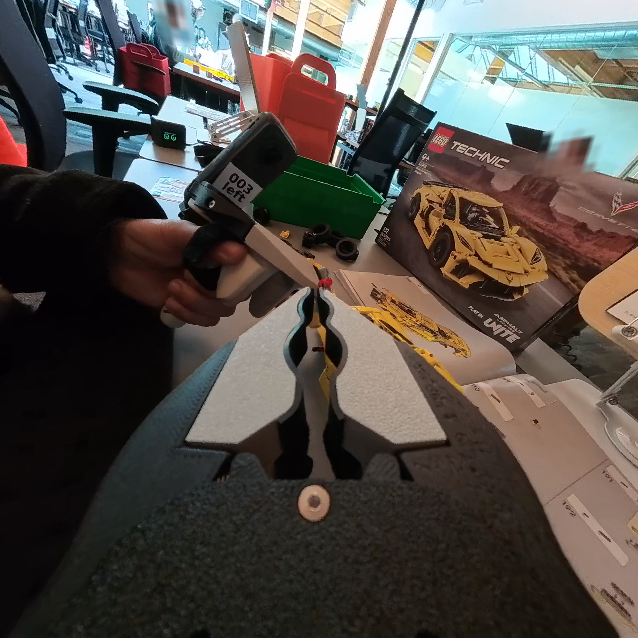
Please compute the straight-line distance between the green bin @ 321,200 and the open instruction booklet @ 414,310. In centimeters, please.
30.3 centimetres.
For this photo, is the open instruction booklet @ 414,310 or the green bin @ 321,200 closer to the camera?
The open instruction booklet.
Compute the depth of the spot at 63,48 in camera coordinates. In centimeters, please.
337.9 centimetres.
Please tell me the depth of the spot at 32,601 as seen from the camera. In centimeters, please.
11.4 centimetres.
Range to the spot at 41,350, in centimeters?
19.2 centimetres.
What distance is the spot at 88,103 from the camera at, in centimeters?
279.1 centimetres.
Range to the spot at 609,404, in centimeters?
41.5 centimetres.
